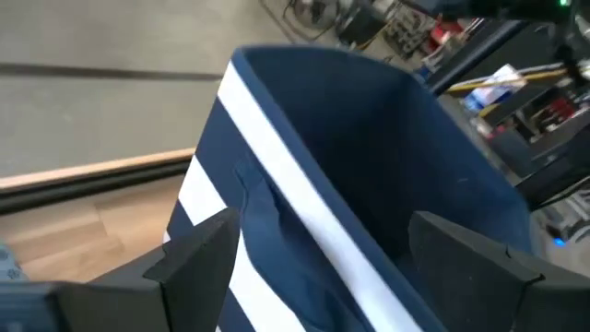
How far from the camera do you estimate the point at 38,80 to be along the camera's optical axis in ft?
4.417

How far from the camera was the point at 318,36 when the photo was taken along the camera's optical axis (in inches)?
149.79

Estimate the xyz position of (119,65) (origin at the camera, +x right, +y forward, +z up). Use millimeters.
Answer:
(-1015, 1686, 591)

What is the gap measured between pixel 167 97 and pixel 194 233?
73.60 inches

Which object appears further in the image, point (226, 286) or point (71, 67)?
point (71, 67)

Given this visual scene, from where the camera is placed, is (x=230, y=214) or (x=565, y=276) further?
(x=230, y=214)

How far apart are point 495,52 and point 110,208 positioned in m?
1.297

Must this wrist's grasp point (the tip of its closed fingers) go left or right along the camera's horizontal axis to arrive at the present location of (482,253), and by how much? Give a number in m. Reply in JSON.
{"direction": "right", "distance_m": 0.034}

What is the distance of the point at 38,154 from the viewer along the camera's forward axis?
114.8cm

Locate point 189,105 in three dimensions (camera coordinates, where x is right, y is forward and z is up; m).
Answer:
(-0.659, 1.816, 0.385)

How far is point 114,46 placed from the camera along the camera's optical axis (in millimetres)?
1753

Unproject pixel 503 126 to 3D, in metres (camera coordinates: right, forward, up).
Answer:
(0.927, 1.329, 0.188)

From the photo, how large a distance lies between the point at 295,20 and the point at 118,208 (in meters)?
3.919

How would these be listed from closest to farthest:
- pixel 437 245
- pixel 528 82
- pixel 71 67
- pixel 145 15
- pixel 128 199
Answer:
pixel 437 245
pixel 128 199
pixel 528 82
pixel 71 67
pixel 145 15

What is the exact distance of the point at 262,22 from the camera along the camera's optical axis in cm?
313.9

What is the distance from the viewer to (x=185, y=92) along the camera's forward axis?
1871 mm

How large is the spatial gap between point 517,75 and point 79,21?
225.3cm

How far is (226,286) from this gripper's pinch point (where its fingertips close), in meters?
0.040

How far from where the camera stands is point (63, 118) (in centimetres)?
130.0

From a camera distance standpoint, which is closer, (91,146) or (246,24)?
(91,146)

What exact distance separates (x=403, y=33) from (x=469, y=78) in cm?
297.9

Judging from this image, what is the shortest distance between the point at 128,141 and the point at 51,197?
1.241 m

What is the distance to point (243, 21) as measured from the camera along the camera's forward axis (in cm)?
291.2

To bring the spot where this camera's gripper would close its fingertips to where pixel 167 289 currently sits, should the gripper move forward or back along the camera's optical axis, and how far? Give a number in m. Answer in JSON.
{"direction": "back", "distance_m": 0.051}

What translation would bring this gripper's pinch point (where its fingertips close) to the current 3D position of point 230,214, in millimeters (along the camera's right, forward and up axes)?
(-32, -11, 4)

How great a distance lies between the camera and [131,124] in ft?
4.875

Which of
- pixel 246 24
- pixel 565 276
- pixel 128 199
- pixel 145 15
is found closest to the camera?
pixel 565 276
